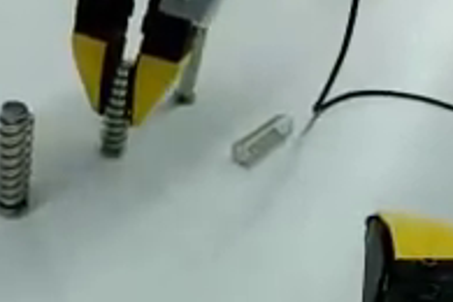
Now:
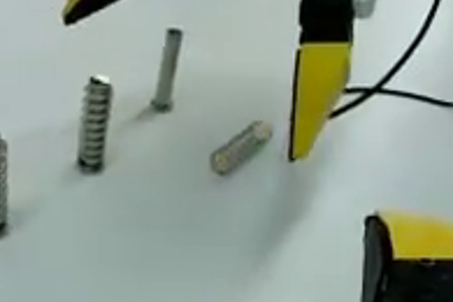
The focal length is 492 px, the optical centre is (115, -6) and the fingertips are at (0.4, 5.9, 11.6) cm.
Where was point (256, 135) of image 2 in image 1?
[278, 129]
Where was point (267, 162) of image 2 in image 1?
[288, 157]
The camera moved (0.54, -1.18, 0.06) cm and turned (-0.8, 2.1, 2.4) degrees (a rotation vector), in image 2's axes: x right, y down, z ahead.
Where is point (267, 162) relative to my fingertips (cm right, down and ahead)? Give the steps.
Same point in image 1: (288, 157)
Lens distortion: noticeable, but triangulation still works here
Corrected for the turn = (288, 157) rotated by (0.8, -2.1, -2.4) degrees = (274, 141)
Parallax in y = 141 - 162 = -21 px
Pixels from centre = 141 - (-6) = 147 px
Depth = (focal length × move down - pixels from centre × move ahead) / parallax = (492 × (-1.18) - 147 × 0.06) / (-21) = (-580.56 - 8.82) / (-21) = -589.38 / (-21) = 28.1 cm
Right of the camera ≈ 9.4 cm
Down from the camera ≈ 10.4 cm
Offset = (right, down, depth) - fingertips = (9.4, 10.4, 28.1) - (0.4, 5.9, 11.6) = (9.0, 4.5, 16.5) cm
Between the fingers? no
